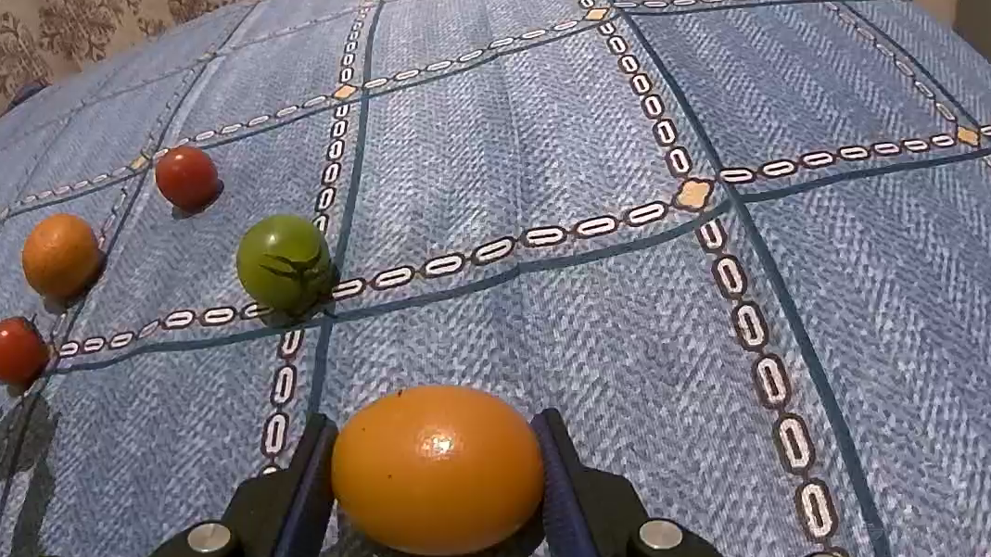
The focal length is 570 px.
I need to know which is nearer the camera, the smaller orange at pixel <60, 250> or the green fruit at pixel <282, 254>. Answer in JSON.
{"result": "green fruit"}
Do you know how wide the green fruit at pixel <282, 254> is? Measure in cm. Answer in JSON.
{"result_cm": 2.9}
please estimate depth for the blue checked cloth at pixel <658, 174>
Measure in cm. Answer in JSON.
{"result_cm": 16.9}
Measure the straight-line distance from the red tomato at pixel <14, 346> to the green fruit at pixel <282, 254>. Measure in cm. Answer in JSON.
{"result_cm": 13.0}
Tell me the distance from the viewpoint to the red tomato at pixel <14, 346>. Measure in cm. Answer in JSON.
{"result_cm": 18.3}
